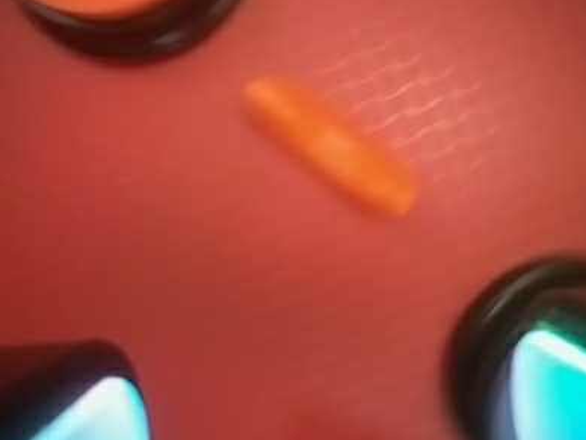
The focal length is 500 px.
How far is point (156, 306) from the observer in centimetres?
18.6

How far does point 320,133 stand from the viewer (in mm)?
168

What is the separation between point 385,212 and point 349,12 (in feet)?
0.24

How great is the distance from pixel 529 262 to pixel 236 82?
123 millimetres

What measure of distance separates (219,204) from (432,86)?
0.09 m

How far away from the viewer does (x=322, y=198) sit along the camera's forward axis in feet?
0.59

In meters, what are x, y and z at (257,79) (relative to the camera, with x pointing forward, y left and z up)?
(0.174, 0.013, 0.049)

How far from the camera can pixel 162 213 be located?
184mm

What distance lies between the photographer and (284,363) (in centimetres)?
18.4

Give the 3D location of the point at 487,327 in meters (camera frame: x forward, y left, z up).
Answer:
(0.164, -0.065, -0.036)

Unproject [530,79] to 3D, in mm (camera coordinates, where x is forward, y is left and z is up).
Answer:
(169, -85, 50)

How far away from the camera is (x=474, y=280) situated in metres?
0.18

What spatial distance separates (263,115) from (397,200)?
0.06m

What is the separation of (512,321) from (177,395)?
0.12 metres

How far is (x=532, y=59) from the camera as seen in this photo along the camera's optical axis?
16.8 cm

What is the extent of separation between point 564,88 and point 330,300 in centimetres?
11.4

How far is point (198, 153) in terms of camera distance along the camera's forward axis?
18.1 cm

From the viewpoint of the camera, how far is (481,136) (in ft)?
0.56
